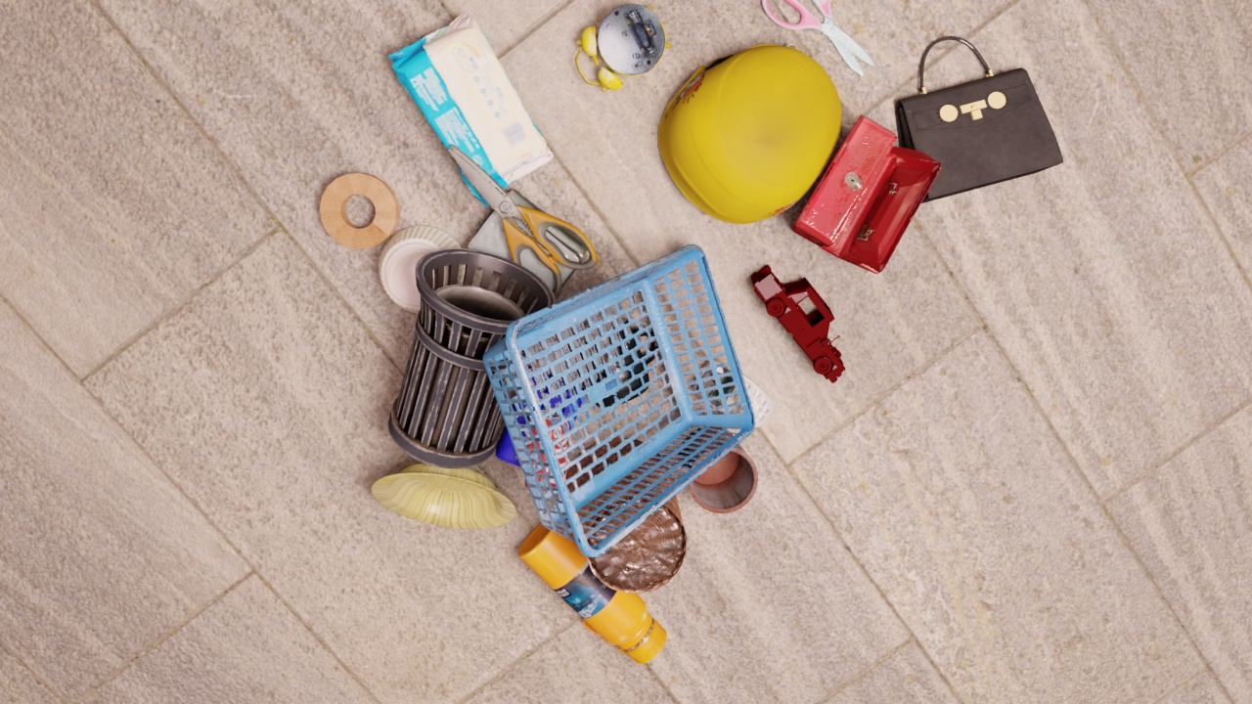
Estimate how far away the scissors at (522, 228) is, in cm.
109.3
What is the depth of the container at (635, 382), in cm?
103.8
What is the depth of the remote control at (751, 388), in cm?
121.1
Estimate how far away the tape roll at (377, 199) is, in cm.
112.9
